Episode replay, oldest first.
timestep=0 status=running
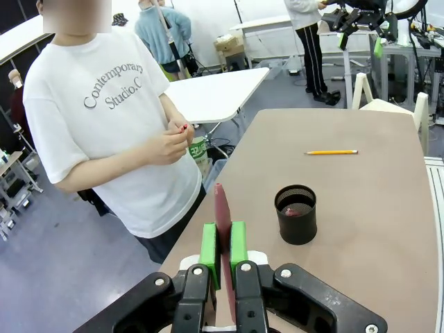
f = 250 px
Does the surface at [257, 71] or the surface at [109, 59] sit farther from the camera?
The surface at [257, 71].
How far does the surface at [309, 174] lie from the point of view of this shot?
0.65 metres.
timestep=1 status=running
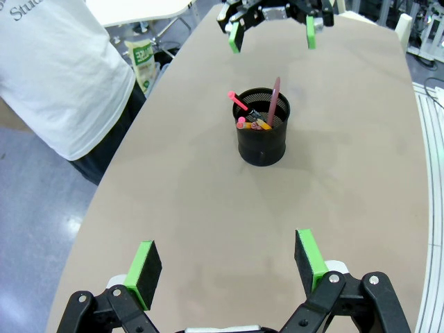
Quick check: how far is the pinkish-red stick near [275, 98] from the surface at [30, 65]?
0.46 metres.
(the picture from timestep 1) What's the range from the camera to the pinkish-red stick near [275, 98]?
0.32 metres.
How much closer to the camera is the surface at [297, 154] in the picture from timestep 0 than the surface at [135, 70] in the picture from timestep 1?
0.88 metres.
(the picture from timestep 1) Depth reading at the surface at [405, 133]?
0.40 metres.
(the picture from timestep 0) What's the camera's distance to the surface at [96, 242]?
2.07 metres.
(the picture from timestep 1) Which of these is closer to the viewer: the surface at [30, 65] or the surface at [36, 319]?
The surface at [30, 65].
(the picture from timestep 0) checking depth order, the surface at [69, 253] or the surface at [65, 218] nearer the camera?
The surface at [69, 253].
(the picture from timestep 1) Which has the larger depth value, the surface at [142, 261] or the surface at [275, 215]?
The surface at [275, 215].
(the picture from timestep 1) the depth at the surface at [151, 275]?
0.12 metres.
